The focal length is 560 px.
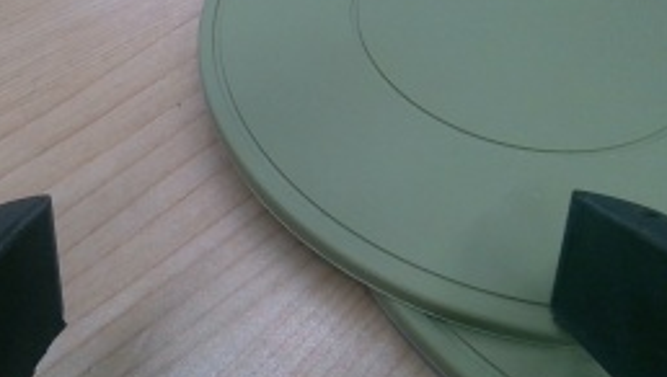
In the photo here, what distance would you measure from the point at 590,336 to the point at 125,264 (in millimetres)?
88

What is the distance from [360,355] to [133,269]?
0.051 m

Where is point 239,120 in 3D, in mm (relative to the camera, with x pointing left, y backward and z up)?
(23, -131, 16)

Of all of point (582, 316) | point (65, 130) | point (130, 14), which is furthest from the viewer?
point (130, 14)

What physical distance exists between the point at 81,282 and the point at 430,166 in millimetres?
81

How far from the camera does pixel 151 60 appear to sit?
15.1cm

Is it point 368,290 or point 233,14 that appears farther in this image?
point 233,14

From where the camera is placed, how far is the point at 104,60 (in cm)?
15.1

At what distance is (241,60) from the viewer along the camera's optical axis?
0.458ft

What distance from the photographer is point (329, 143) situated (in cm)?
12.9

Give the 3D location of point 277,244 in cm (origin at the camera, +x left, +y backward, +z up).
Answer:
(1.3, -12.5, -1.2)

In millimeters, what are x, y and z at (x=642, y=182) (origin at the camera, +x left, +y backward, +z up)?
(-59, -119, 1)

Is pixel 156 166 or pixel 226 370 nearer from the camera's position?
pixel 226 370

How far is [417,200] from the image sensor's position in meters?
0.123

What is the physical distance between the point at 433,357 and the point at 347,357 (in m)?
0.016

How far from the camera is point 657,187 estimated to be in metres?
0.116

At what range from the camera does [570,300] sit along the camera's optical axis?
0.308ft

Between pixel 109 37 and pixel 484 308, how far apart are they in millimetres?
123

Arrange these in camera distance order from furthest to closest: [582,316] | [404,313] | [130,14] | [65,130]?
1. [130,14]
2. [65,130]
3. [404,313]
4. [582,316]

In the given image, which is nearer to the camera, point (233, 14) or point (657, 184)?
point (657, 184)

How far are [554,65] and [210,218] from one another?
92 mm

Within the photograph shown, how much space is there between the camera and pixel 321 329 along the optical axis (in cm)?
11.5

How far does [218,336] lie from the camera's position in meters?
0.112
